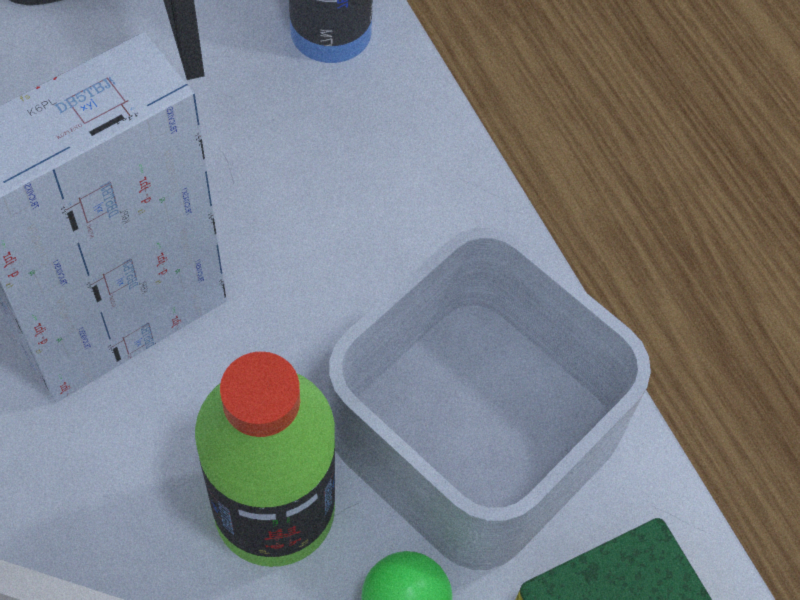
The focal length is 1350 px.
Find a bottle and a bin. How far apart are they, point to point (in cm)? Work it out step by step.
Bottle: at (268, 460), depth ≈ 52.5 cm
Bin: at (483, 395), depth ≈ 66.1 cm
Difference in the image plane ≈ 9.3 cm
Depth difference = 66.1 - 52.5 = 13.6 cm
Straight-line distance = sqrt(difference in the image plane^2 + depth difference^2) = sqrt(9.3^2 + 13.6^2) = 16.5 cm
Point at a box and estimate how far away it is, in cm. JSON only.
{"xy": [104, 215], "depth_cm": 55.4}
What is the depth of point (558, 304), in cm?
62.7
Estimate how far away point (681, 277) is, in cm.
146.7
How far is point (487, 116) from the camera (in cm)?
155.6
